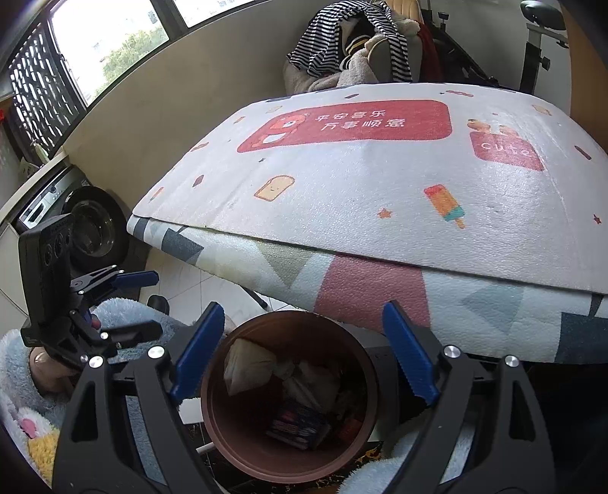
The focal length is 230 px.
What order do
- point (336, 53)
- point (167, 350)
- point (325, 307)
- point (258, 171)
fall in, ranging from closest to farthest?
point (167, 350) < point (325, 307) < point (258, 171) < point (336, 53)

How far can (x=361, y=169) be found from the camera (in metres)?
0.236

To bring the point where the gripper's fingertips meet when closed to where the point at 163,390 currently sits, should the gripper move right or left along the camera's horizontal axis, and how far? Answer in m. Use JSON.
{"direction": "left", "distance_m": 0.045}

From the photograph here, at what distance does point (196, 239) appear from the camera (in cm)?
26.7

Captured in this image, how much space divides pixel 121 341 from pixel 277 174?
25.1 cm

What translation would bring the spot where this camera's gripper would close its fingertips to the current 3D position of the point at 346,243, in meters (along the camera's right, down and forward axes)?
(0.031, -0.037, 0.050)

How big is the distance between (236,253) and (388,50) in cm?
77.2

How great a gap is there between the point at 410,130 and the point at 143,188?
4.537ft

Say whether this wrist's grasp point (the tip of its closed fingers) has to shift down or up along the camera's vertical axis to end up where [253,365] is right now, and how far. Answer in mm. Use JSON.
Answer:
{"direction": "down", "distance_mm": 170}

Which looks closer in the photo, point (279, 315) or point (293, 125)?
point (279, 315)

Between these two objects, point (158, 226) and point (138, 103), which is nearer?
point (158, 226)

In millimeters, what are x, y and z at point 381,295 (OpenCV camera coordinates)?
(51, 34, 146)

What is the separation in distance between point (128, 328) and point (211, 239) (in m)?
0.142

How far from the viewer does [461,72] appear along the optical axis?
0.680 m

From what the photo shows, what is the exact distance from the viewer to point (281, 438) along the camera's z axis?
13.33 inches

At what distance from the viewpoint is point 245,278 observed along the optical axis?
0.206 meters

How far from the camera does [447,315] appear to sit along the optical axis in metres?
0.120

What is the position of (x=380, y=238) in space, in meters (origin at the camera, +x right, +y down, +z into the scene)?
(0.057, -0.004, 0.170)

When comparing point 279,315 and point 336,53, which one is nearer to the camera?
point 279,315

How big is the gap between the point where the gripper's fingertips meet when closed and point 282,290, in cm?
5.8

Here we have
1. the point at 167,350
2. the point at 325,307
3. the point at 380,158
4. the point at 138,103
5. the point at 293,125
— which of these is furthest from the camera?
the point at 138,103

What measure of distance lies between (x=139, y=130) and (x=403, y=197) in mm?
1316

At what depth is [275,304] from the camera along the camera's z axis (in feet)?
2.509

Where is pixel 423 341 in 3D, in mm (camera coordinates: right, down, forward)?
(48, 39, 80)

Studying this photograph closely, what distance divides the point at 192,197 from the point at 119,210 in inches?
44.73

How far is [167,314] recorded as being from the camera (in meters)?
0.887

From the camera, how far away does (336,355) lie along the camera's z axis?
40.3 centimetres
